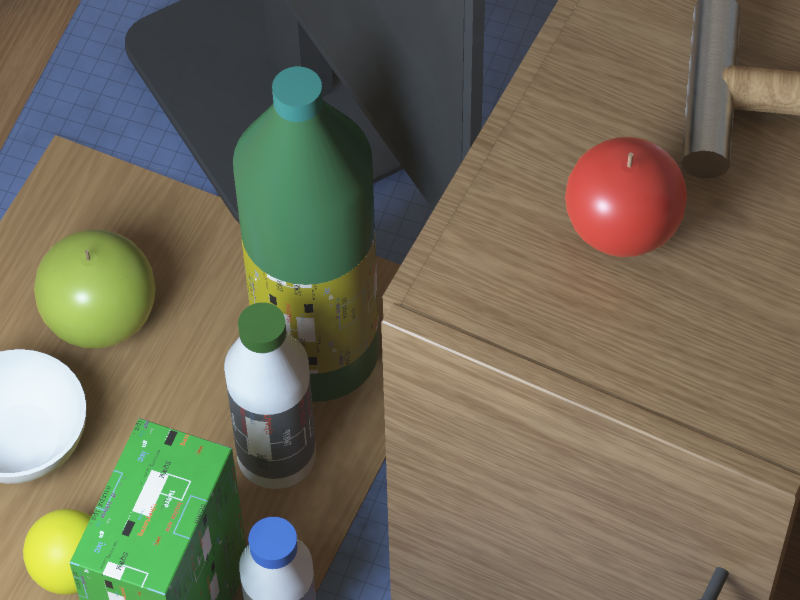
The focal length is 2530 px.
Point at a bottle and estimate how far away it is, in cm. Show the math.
Position in the image: (312, 229)
Edges: (241, 236), (374, 231)
Size in pixels = √((374 - 241)² + (236 - 231)²) = 133 px
Actual size ≈ 8.6 cm
Depth = focal length · actual size / size in pixels = 2530 · 8.6 / 133 = 163.6 cm
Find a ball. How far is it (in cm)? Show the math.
Position in the image: (54, 549)
Edges: (47, 589), (61, 509)
Size in pixels = √((61 - 47)² + (589 - 509)²) = 81 px
Actual size ≈ 5.4 cm
Depth = focal length · actual size / size in pixels = 2530 · 5.4 / 81 = 168.7 cm
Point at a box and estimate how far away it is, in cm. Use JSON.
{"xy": [164, 523], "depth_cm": 153.5}
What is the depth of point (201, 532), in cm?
155.1
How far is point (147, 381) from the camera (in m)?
1.78
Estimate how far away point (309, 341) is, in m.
1.70
